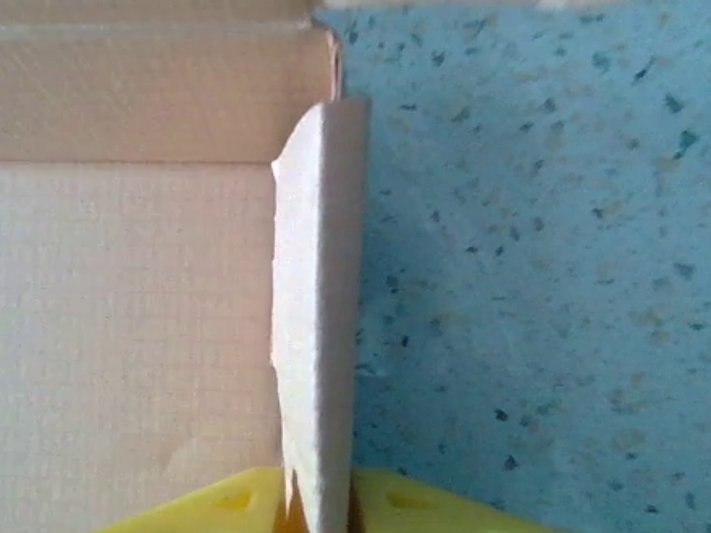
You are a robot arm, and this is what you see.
claw alignment to the cardboard at (x=70, y=312) (centimeters): left: 4.4, up: 1.4
fingertip plane to the cardboard at (x=70, y=312) (centimeters): 3.0
